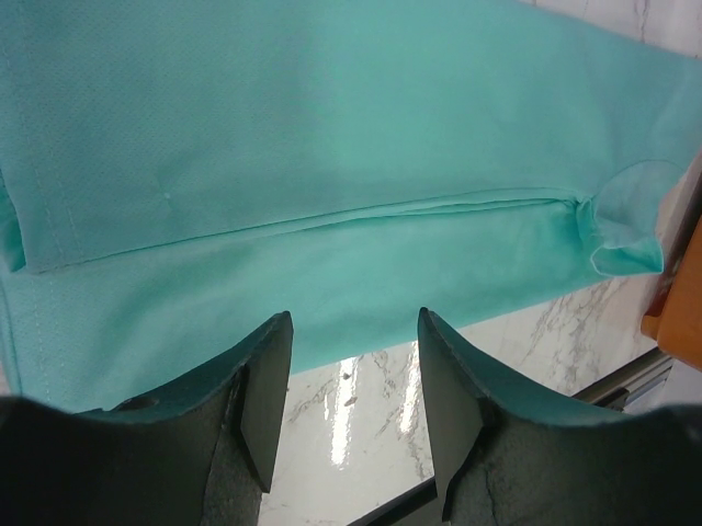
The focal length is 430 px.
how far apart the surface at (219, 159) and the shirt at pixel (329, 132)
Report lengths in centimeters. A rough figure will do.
roughly 6 centimeters

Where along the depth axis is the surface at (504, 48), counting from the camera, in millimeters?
259 millimeters from the camera.

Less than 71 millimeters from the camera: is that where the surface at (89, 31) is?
no

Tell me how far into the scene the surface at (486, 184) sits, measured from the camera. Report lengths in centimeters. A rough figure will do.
Roughly 29 centimeters.

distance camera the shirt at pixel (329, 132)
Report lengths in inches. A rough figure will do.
About 9 inches.

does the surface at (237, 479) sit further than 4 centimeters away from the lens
yes

